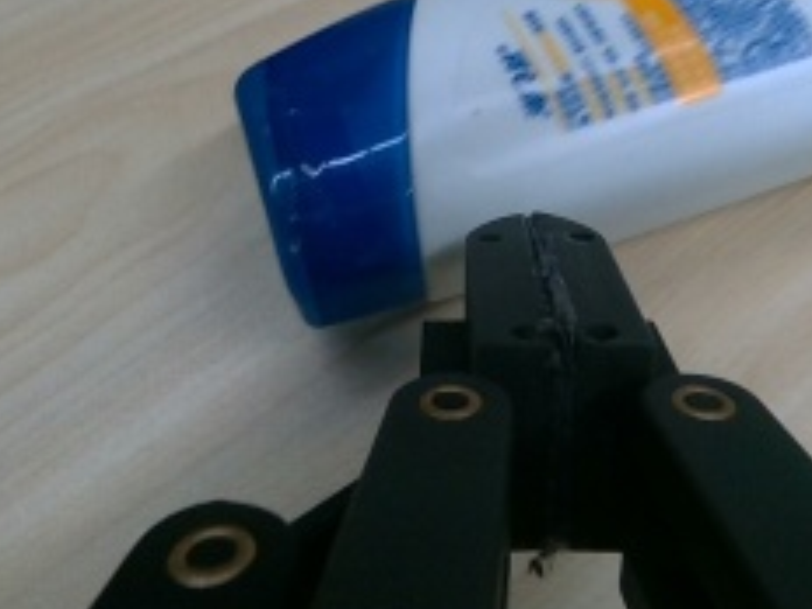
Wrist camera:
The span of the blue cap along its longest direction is 1.9 inches.
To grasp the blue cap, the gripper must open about 0.9 inches.
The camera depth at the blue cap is 4.5 inches.
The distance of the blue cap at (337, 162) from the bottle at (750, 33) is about 2.7 inches.
